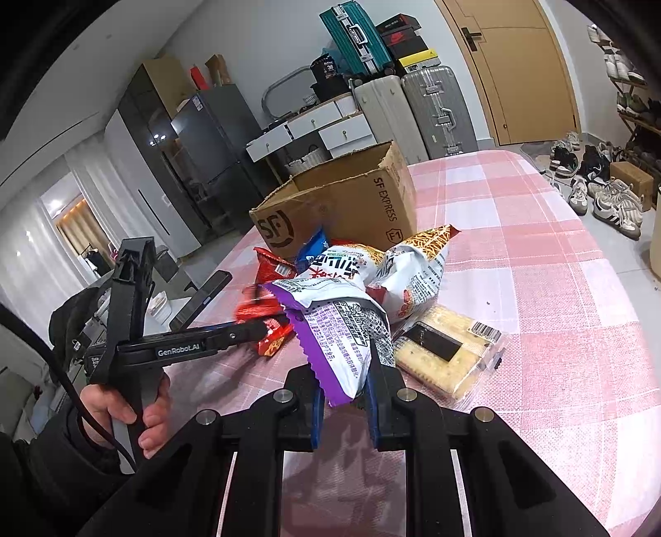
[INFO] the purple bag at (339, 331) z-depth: 0.102 m.
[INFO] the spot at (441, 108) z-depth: 1.187 m.
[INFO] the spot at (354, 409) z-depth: 0.176 m.
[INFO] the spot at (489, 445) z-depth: 0.052 m.
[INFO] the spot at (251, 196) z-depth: 2.064 m.
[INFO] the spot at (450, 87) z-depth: 1.073 m.
